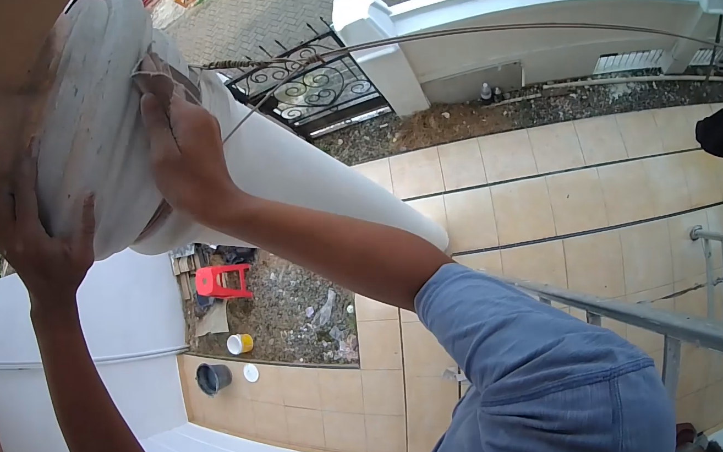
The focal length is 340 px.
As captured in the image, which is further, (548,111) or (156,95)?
(548,111)

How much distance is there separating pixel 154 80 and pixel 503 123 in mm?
2750

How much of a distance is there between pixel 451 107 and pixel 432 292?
8.565 ft

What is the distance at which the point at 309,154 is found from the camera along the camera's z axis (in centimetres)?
62.1

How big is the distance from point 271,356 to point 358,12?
312.9cm

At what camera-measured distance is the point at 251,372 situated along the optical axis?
10.018 feet

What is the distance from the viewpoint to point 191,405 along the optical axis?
10.563ft

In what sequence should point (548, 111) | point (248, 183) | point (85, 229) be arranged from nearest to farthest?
point (85, 229) → point (248, 183) → point (548, 111)

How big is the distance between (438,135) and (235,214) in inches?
102.92

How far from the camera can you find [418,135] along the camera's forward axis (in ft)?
8.964

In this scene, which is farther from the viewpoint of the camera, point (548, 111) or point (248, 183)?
point (548, 111)

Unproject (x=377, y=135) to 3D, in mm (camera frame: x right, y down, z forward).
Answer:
(148, -801, 2919)

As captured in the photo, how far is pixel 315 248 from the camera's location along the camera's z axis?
0.288m

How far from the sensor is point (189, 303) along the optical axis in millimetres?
3668

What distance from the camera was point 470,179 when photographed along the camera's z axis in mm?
2422

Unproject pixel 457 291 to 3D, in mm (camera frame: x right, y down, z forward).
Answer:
(88, 59, 296)

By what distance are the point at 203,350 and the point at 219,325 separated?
0.459 metres

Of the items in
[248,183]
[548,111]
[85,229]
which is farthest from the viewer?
[548,111]

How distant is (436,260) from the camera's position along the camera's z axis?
1.118 feet

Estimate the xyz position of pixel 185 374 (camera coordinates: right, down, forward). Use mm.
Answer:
(-2110, 1835, 3433)

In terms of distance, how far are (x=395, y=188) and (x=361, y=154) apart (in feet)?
1.681

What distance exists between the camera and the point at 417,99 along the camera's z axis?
2.425 m
